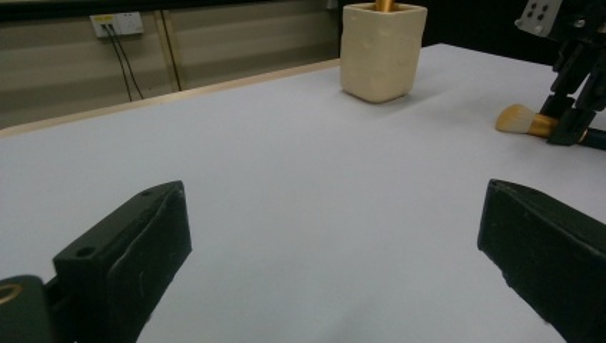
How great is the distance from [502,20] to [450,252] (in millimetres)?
952

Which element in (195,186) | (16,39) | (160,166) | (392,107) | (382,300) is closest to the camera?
(382,300)

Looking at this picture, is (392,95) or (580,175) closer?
(580,175)

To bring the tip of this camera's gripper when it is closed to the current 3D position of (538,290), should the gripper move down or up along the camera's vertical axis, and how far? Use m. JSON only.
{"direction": "down", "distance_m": 0.021}

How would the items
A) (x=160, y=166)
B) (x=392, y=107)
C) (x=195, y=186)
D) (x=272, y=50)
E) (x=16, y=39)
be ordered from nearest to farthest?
(x=195, y=186) < (x=160, y=166) < (x=392, y=107) < (x=16, y=39) < (x=272, y=50)

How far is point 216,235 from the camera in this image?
21.7 cm

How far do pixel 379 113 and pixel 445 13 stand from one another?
93.4cm

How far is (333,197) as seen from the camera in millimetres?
250

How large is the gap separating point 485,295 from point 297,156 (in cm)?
18.7

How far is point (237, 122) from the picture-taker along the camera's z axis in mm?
365

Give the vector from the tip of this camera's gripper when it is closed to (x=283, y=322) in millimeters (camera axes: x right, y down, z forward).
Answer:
(-20, 73, 52)

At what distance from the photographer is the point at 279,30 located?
64.92 inches

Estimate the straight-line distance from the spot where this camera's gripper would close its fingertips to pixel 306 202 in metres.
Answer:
0.133

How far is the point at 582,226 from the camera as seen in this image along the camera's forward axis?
67mm

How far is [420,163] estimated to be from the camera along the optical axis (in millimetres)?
288

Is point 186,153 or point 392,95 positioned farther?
point 392,95

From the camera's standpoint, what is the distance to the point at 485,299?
17.4 cm

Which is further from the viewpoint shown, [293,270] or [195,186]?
[195,186]

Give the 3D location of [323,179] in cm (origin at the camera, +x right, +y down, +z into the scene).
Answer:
(1.7, 0.7, 27.0)

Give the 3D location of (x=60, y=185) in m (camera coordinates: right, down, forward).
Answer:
(-0.211, 0.011, 0.267)

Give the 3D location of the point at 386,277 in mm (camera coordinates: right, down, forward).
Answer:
(50, 64, 187)

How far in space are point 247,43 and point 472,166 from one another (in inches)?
59.88

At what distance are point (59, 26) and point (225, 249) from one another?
4.507ft

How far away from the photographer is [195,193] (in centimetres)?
25.5

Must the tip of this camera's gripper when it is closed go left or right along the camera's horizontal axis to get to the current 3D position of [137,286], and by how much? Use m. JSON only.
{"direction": "left", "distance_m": 0.044}

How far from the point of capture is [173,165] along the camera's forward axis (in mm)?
291

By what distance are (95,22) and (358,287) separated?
1430 millimetres
